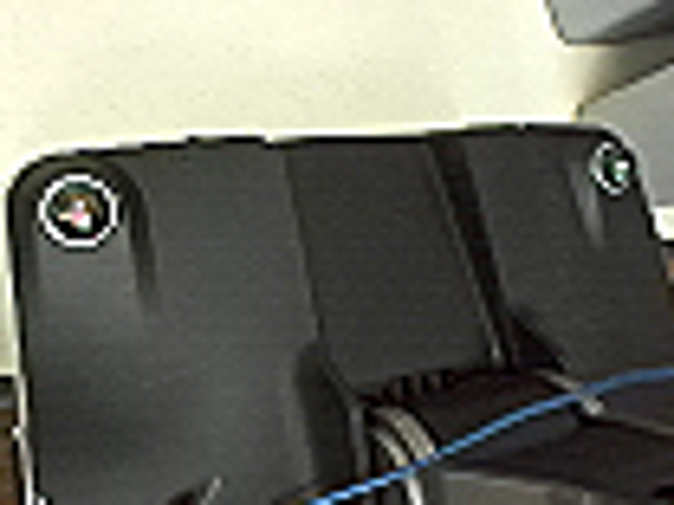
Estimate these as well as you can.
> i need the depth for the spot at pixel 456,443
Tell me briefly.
364 mm.
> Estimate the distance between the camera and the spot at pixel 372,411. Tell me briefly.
Around 429 mm.
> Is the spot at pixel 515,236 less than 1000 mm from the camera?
yes
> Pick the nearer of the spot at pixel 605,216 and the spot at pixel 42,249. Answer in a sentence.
That's the spot at pixel 42,249.
